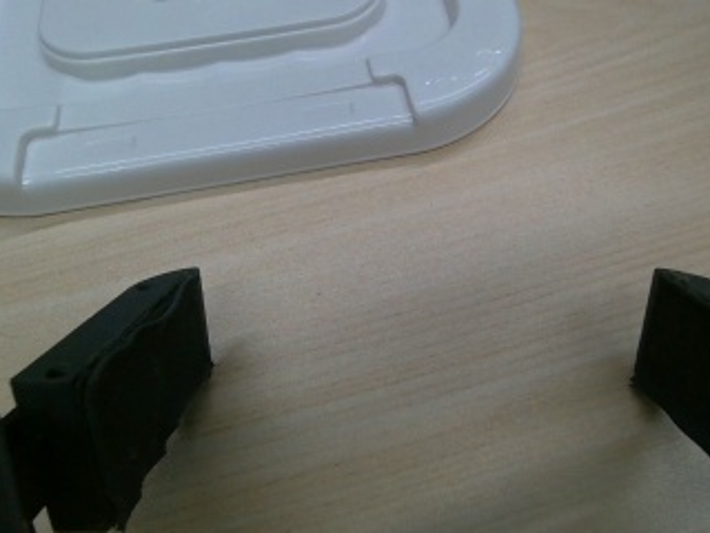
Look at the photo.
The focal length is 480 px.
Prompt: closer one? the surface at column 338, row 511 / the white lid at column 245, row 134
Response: surface at column 338, row 511

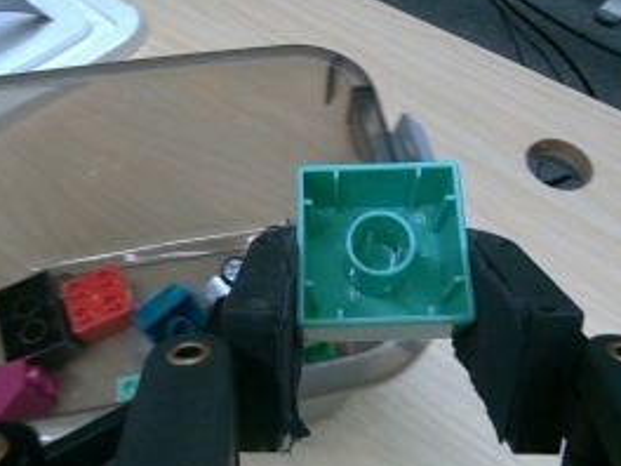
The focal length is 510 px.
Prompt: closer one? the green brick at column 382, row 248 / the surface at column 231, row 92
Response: green brick at column 382, row 248

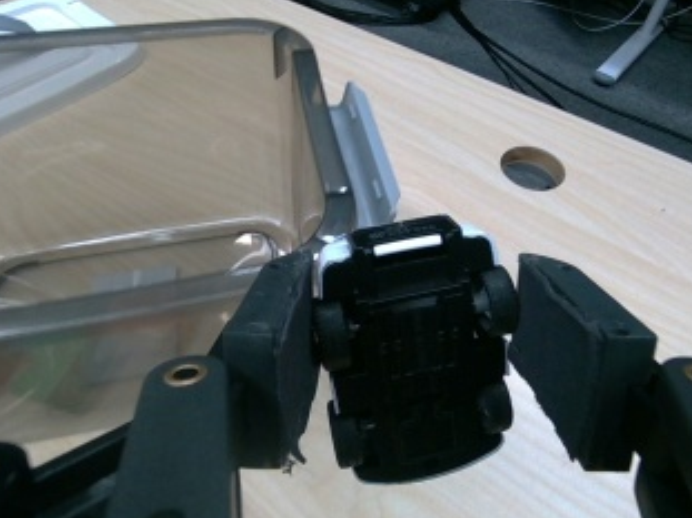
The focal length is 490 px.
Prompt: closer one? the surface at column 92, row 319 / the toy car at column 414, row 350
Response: toy car at column 414, row 350

